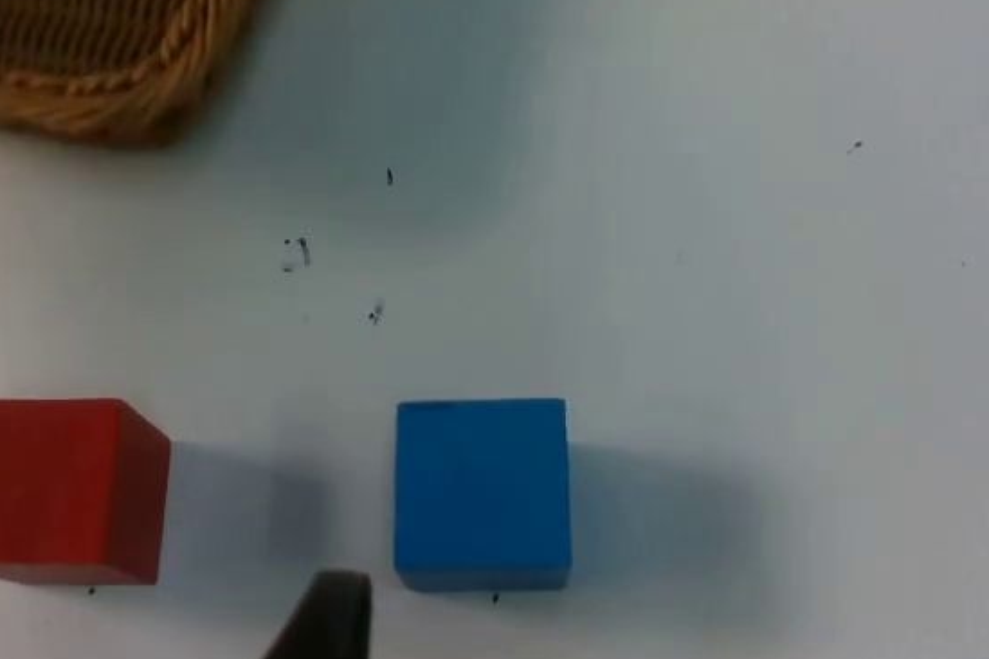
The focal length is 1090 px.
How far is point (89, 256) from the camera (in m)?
0.411
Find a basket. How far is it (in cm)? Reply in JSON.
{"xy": [53, 22], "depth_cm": 43.7}
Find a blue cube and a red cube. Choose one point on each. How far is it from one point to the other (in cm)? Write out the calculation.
Blue cube: pixel (480, 492), depth ~ 31.6 cm
Red cube: pixel (53, 488), depth ~ 32.7 cm
Gap in the image plane ~ 12.6 cm
Depth gap = 32.7 - 31.6 = 1.1 cm
Total distance = sqrt(gap in the image plane**2 + depth gap**2) = sqrt(12.6**2 + 1.1**2) = 12.6 cm
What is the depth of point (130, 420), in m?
0.343
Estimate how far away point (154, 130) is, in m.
0.424
